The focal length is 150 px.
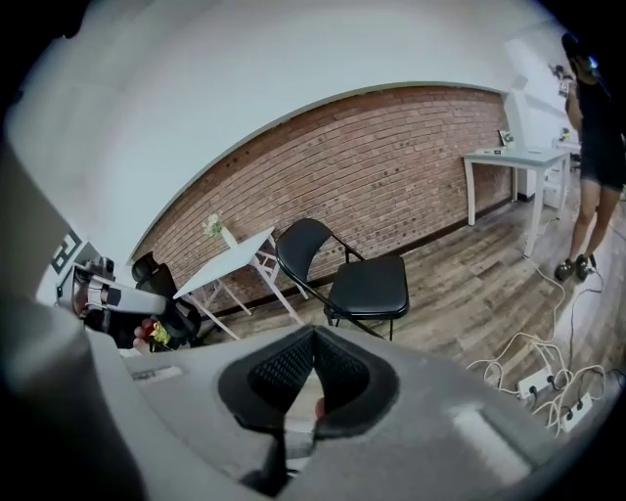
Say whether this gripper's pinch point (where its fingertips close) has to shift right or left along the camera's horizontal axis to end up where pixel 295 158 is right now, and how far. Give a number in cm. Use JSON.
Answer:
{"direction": "left", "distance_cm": 14.5}

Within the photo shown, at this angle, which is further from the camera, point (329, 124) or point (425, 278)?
point (425, 278)

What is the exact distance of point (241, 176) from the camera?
103.3 cm

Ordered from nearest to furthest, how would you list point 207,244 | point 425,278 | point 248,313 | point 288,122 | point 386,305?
point 386,305 → point 288,122 → point 425,278 → point 207,244 → point 248,313

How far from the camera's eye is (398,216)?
47.37 inches

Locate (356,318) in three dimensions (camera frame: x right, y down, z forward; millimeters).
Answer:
(179, 304, 614)

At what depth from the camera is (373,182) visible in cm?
107.7

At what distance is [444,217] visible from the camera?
1201 mm

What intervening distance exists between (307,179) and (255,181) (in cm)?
41.0

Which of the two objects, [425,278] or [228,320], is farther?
[228,320]

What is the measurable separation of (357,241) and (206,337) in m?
2.125

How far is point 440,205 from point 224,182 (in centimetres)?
196.1

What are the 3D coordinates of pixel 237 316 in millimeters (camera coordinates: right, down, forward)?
(-979, 819, 1618)

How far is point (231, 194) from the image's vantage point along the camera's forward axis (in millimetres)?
1090

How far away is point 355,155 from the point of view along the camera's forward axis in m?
0.987

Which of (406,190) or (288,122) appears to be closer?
(288,122)

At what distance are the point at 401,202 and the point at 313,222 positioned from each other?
859 millimetres

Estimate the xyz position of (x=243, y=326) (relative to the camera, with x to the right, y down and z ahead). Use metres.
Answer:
(-0.805, 0.835, 1.429)

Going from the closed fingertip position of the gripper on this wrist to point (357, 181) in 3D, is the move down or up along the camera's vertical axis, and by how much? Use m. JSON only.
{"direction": "up", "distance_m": 0.593}

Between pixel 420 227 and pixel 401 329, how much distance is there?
0.971 m

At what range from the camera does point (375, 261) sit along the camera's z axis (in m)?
0.829

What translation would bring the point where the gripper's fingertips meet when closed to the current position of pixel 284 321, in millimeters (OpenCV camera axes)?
(-292, 608, 1179)

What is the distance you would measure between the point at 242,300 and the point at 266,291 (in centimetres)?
38.2

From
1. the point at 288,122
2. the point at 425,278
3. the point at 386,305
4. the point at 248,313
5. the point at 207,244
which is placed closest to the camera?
the point at 386,305

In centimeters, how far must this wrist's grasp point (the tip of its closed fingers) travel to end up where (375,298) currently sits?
59.6

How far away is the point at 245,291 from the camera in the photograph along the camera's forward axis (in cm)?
153.2

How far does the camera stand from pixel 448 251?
109.3 centimetres
